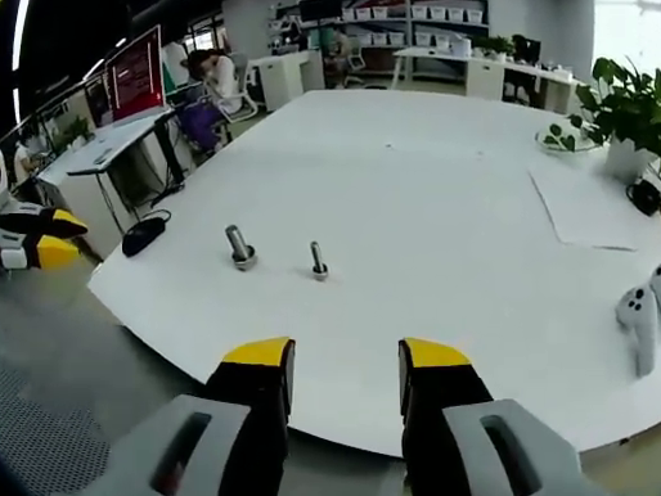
<question>Looking at this photo, what's the depth of the point at (479, 95)? No need to be exact. Use a full sentence.</question>
<answer>Relative to the camera, the point at (479, 95) sits at a depth of 230 cm.</answer>
<question>What's the distance from my viewpoint to the point at (418, 100)? No need to be exact. Use a full sentence.</question>
<answer>Along the camera's viewing axis, the point at (418, 100) is 88 cm out.</answer>
<question>How far does the point at (432, 35) lie from the point of view of this shot? No need to be exact. Use a full sentence.</question>
<answer>From the lens, the point at (432, 35) is about 378 cm away.</answer>
<question>quick q: the point at (314, 288) under 70 cm from the cam? True or false?</question>
<answer>True.</answer>
<question>How much distance separates the camera from the point at (376, 153)? No need to be exact. Use a full sentence.</question>
<answer>From the lens, the point at (376, 153) is about 59 cm away.</answer>
<question>Which object has the greater depth, the point at (430, 283) or the point at (256, 183)? Use a full sentence.</question>
<answer>Looking at the point at (430, 283) and the point at (256, 183), the one further back is the point at (256, 183).</answer>
<question>What's the straight distance from the point at (418, 100) over to the point at (479, 95)? No need to be exact. Use a full sentence.</question>
<answer>As the crow flies, the point at (418, 100) to the point at (479, 95) is 220 cm.</answer>
<question>Based on this photo, what's the distance between the point at (430, 283) and the point at (314, 288)? No need to be exact. Use a full sentence.</question>
<answer>As the crow flies, the point at (430, 283) to the point at (314, 288) is 15 cm.</answer>
